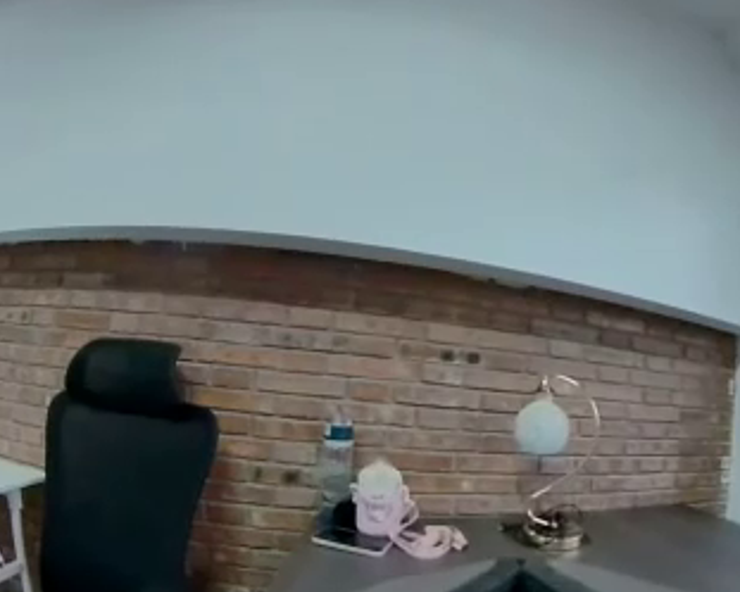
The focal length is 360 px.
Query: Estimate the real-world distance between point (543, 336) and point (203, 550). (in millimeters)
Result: 1115 mm
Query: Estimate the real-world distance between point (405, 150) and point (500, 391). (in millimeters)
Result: 689 mm
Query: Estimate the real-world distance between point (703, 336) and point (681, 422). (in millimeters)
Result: 343 mm
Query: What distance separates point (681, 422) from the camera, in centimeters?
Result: 82 cm
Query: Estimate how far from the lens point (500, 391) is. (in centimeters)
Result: 90 cm
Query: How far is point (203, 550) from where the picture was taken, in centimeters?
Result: 85 cm
